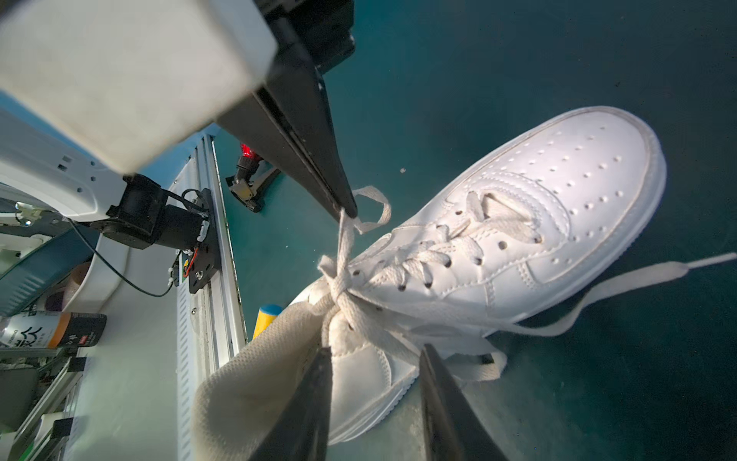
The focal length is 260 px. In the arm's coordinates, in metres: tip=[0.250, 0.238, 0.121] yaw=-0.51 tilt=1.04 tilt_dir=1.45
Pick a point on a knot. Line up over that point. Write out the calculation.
Knot: pixel (339, 287)
Where the gripper would land: (400, 356)
Gap right in the image ≈ -0.018 m
Gap up in the image ≈ 0.026 m
Image right, in the arm's axes = (cos(yaw), sin(yaw)) = (cos(-0.51), sin(-0.51)) = (0.873, -0.488)
Image up, in the arm's axes = (-sin(yaw), cos(yaw)) = (0.488, 0.873)
Move = gap right · image right + gap up · image up = -0.018 · (0.873, -0.488) + 0.026 · (0.488, 0.873) = (-0.003, 0.031) m
Goal = tip + move = (0.250, 0.238) + (-0.003, 0.031) = (0.247, 0.269) m
Distance to move = √((-0.003)² + 0.031²) = 0.031 m
Lined up before moving (within 0.02 m)? 0.031 ≥ 0.02, so no
